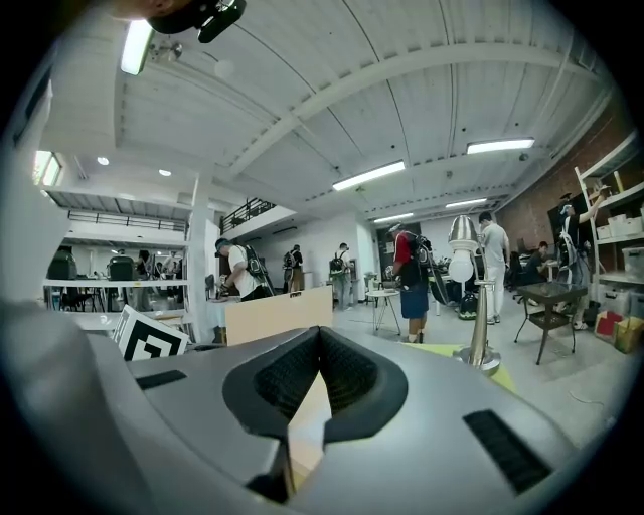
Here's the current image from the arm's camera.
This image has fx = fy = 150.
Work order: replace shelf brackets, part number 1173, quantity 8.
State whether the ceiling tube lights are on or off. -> The ceiling tube lights are on.
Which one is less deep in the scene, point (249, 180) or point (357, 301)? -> point (249, 180)
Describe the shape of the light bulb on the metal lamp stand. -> The light bulb is rounded, like a globe.
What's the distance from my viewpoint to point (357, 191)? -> 8.9 ft
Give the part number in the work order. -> Part number 1173
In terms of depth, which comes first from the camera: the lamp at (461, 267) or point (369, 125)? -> the lamp at (461, 267)
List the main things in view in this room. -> In view are a grey gripper, a metal lamp, a black-and-white marker, a tan panel, small tables, shelves with boxes, ceiling lights and several people, some wearing backpacks.
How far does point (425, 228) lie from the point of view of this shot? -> 14.3 ft
